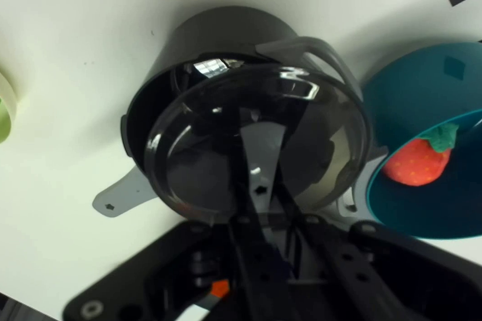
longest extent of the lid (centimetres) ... 11
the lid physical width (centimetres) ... 7
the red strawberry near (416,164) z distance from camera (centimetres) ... 22
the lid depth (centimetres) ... 16
